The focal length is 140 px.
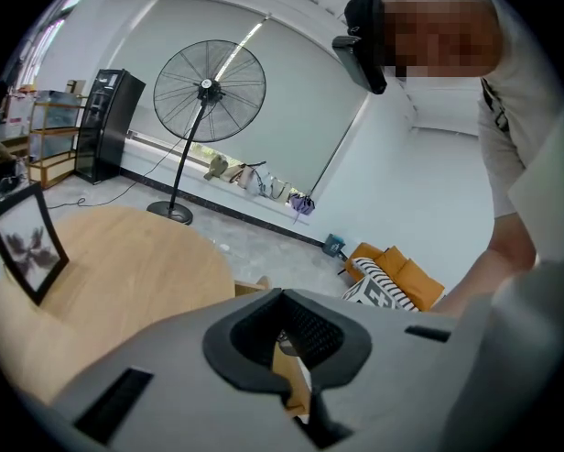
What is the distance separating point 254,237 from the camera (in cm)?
148.4

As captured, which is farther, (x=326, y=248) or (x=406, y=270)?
(x=326, y=248)

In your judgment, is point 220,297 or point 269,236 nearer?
point 220,297

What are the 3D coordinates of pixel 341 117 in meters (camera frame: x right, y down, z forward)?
(0.848, -1.517, 1.532)

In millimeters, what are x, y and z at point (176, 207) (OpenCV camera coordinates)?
(-978, -161, 1086)

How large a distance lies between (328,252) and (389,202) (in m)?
1.48

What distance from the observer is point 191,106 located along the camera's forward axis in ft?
2.25

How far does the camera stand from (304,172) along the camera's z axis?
5.912 ft

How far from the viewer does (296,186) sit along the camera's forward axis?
6.125 ft

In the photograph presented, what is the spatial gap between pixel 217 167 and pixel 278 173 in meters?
0.77

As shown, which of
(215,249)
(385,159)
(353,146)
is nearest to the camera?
(215,249)

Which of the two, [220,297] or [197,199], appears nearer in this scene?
[220,297]

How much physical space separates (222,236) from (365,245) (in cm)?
166.7

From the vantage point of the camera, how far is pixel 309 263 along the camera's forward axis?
1.58m

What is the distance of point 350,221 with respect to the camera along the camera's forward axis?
215.1 cm

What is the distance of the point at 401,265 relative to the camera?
142.8 centimetres

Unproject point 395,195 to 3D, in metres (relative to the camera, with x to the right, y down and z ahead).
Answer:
(2.036, -0.526, 2.034)

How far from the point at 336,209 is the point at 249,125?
1.63m

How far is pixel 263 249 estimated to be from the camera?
4.440 feet

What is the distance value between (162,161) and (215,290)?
5.382 feet

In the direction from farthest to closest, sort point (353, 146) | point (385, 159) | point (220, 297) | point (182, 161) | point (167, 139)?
point (385, 159), point (353, 146), point (167, 139), point (182, 161), point (220, 297)

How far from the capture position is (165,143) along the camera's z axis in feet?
3.92

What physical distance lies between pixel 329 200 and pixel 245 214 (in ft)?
3.77
